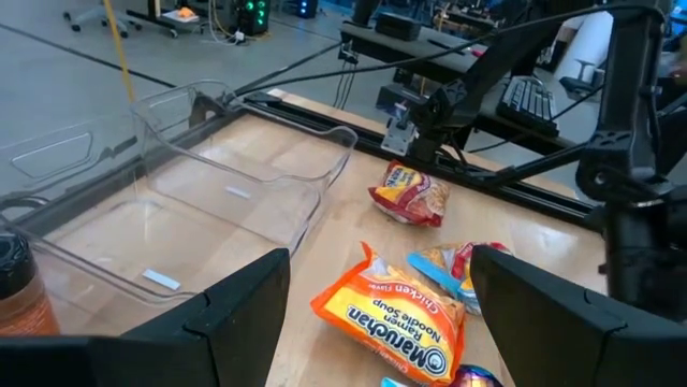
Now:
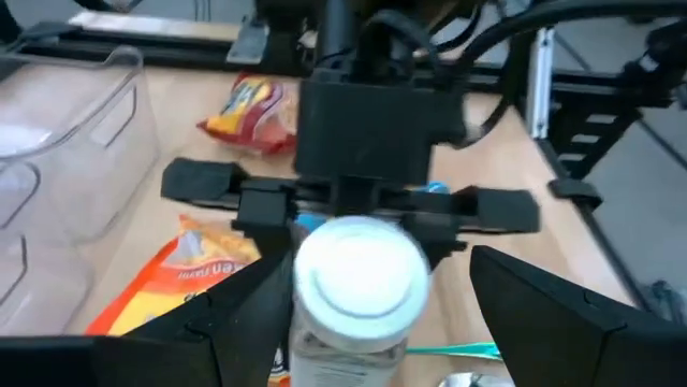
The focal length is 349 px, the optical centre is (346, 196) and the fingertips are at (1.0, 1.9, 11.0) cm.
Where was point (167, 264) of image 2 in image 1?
[362, 275]
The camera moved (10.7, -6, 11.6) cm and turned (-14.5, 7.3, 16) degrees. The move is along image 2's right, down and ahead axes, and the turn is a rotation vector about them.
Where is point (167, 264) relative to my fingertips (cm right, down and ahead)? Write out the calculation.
In image 1: (362, 275)
Lens distortion: small
Corrected for the turn = (362, 275) rotated by (14.5, -7.3, -16) degrees = (326, 185)
Shift in x = 326 - 167 = 159 px
Pixels from centre = 326 - 346 = -20 px
Depth = (focal length × move right - pixels from centre × move ahead) / shift = (349 × 10.7 - (-20) × 11.6) / 159 = (3734.3 - (-232)) / 159 = 3966.3 / 159 = 24.9 cm
Right of the camera = (x - centre x) × depth / focal length = (167 - 346) × 24.9 / 349 = -12.8 cm
Down from the camera = (y - centre y) × depth / focal length = (264 - 196) × 24.9 / 349 = 4.9 cm
Offset = (right, down, depth) - fingertips = (-12.8, 4.9, 24.9) - (1.0, 1.9, 11.0) = (-13.8, 3.0, 13.9) cm
Between the fingers? no
